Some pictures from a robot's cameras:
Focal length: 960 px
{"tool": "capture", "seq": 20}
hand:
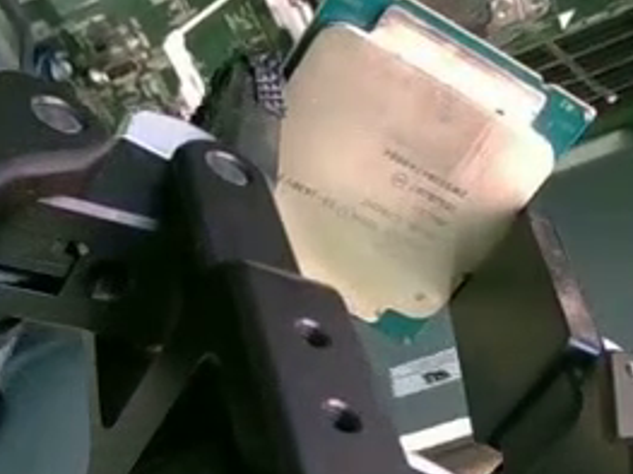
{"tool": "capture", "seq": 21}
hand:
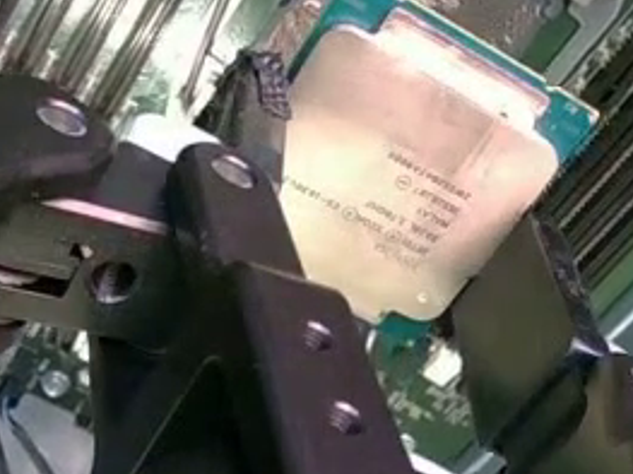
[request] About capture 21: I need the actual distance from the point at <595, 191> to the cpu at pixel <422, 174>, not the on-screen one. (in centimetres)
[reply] Around 9.8 cm
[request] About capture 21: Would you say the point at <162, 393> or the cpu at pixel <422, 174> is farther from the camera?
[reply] The cpu at pixel <422, 174>
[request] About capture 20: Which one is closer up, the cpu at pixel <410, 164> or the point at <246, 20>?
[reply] The cpu at pixel <410, 164>
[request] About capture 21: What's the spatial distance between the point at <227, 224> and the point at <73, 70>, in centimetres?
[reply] Around 12.7 cm
